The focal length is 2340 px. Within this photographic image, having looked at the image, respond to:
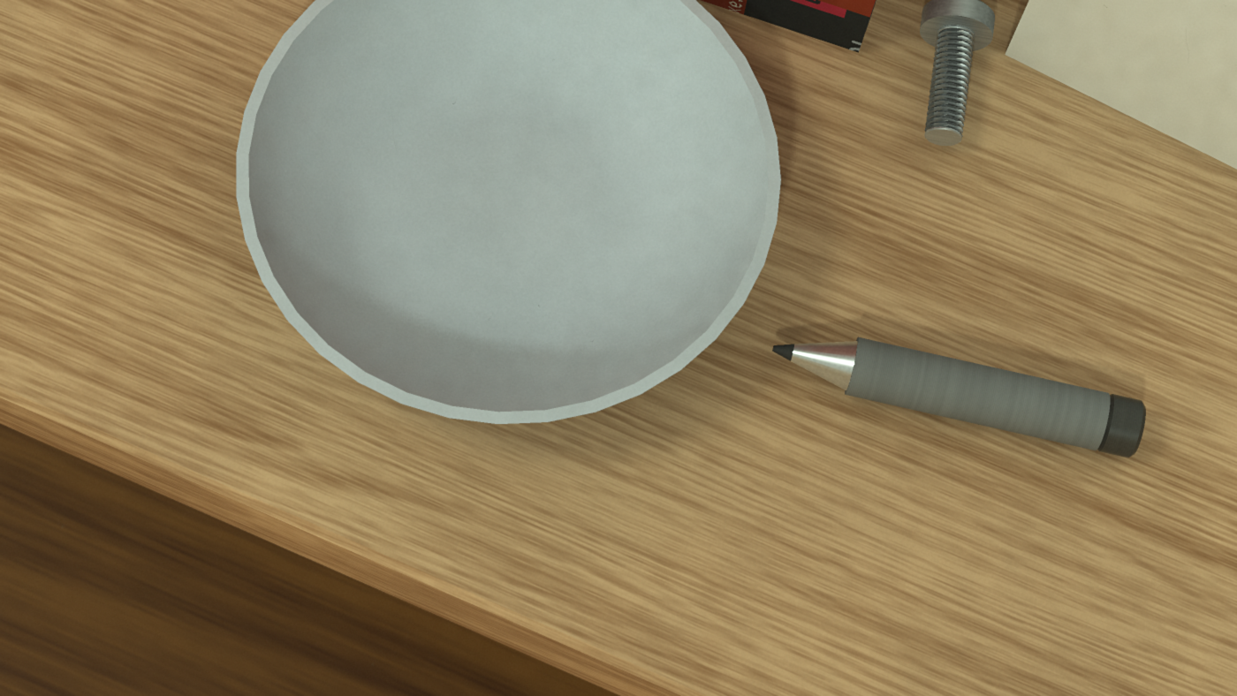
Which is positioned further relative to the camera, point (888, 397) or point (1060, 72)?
point (1060, 72)

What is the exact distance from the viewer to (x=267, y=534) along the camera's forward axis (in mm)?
585

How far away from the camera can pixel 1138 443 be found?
57.1 cm

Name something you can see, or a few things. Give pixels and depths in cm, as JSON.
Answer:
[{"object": "bowl", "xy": [508, 196], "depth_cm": 59.3}]

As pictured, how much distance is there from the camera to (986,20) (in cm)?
60.5

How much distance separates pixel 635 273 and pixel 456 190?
0.050m

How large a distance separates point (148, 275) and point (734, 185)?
0.148 m

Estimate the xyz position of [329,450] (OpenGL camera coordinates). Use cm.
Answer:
(-7.0, -2.5, -57.1)

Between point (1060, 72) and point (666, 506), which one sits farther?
point (1060, 72)

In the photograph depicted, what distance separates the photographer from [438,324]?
0.580 metres

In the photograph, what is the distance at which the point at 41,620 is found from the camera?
4.012ft

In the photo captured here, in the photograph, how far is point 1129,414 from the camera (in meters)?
0.570

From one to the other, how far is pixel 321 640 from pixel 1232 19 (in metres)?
0.770

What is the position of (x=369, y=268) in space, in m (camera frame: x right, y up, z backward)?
(-0.062, 0.020, -0.582)

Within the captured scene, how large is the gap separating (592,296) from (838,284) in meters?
0.063

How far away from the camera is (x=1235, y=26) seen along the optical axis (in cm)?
55.9

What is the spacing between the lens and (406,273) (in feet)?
1.916

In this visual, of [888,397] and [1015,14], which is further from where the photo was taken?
[1015,14]
